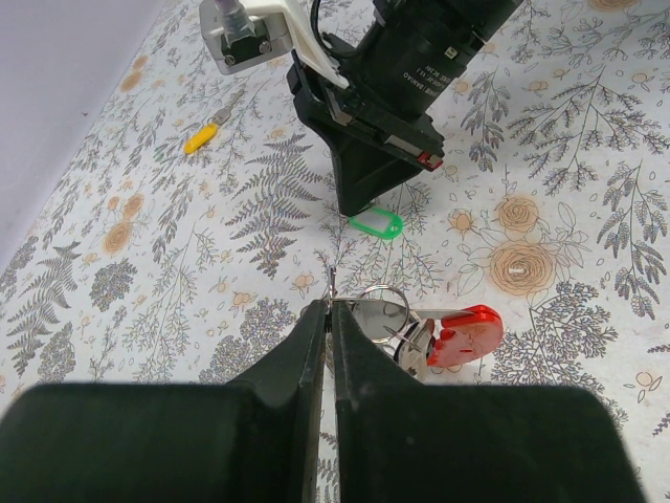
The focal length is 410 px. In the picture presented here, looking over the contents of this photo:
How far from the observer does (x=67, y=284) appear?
17.70 inches

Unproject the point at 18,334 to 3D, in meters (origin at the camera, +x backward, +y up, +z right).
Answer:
(-0.444, -0.086, -0.352)

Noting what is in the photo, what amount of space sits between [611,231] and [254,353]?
26.4 cm

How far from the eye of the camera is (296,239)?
0.353 m

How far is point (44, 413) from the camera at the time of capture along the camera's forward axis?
32 mm

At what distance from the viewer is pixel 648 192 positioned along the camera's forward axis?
25.9cm

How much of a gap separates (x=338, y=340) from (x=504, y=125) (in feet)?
0.929

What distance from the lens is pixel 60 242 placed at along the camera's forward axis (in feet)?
1.609

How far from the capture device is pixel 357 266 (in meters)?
0.317

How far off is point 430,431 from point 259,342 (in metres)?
0.304

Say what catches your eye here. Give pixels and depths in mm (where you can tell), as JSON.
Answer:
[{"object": "keyring", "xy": [466, 333]}, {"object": "yellow key", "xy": [201, 137], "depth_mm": 465}, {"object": "green key", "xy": [376, 224], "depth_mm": 327}]

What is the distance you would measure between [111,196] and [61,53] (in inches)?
10.15

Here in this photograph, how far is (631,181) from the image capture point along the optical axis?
26.5cm

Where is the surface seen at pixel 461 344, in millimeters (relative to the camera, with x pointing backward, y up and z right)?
(-206, -44, 63)

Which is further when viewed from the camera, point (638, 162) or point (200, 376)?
point (200, 376)

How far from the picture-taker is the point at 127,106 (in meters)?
0.575

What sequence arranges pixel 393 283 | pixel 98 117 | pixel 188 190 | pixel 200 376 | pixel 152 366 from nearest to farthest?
pixel 393 283
pixel 200 376
pixel 152 366
pixel 188 190
pixel 98 117

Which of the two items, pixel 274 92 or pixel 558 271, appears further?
pixel 274 92
